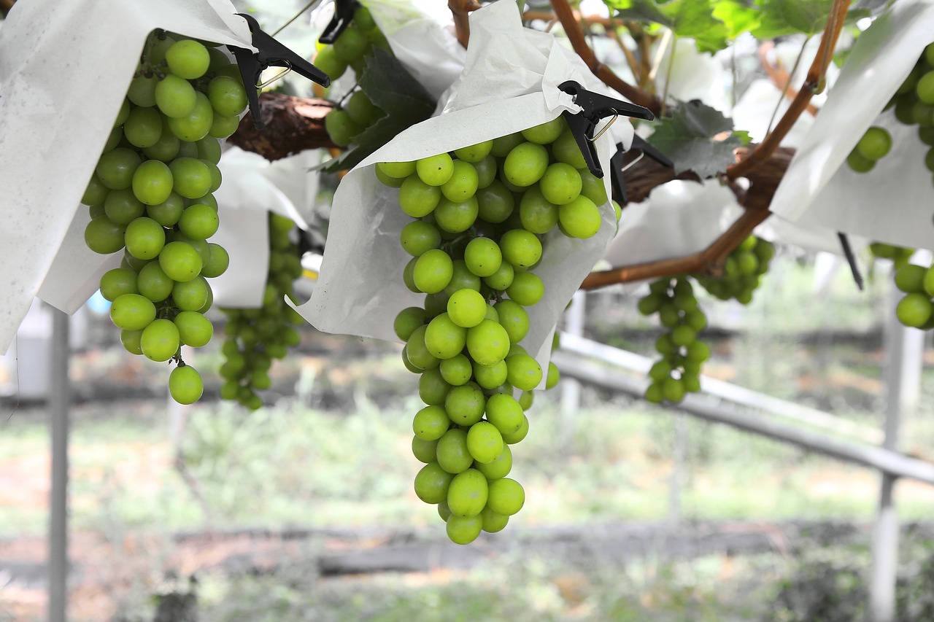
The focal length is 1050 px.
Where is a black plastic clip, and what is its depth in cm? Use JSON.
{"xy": [269, 60], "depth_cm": 61.0}
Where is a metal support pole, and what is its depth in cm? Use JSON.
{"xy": [894, 411], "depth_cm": 221.5}
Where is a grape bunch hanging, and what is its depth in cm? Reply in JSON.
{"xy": [480, 308], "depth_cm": 62.2}
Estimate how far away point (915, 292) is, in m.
0.745
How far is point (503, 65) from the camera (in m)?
0.670
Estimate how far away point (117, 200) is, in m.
0.612
